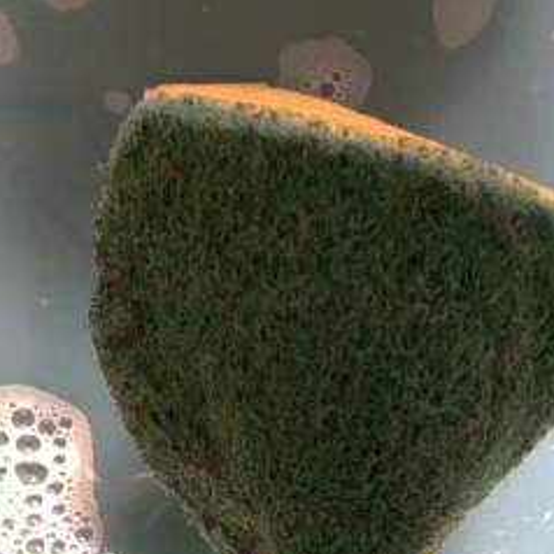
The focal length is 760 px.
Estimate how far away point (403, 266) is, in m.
0.077
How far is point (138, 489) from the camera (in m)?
0.131
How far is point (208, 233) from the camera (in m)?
0.082
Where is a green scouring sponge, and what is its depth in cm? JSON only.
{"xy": [357, 361], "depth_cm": 7.9}
